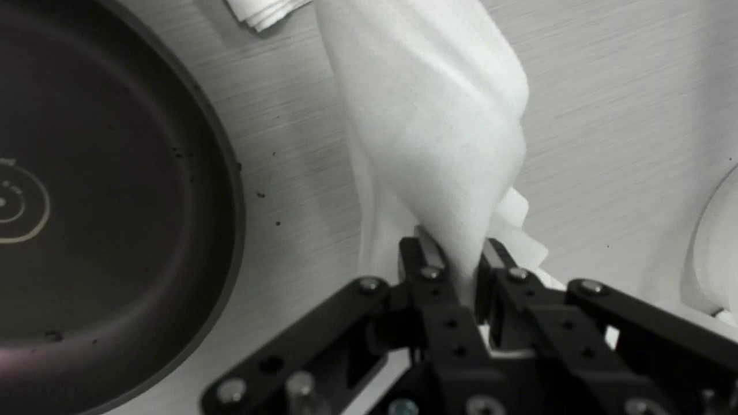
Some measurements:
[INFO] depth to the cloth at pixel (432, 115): 14.3 centimeters
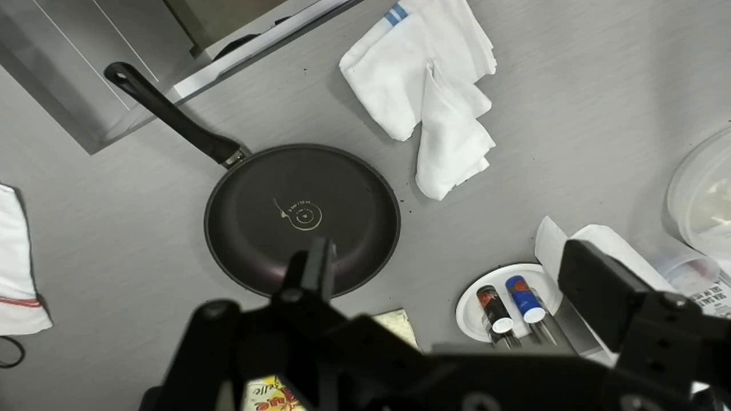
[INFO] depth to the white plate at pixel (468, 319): 88.2 centimeters
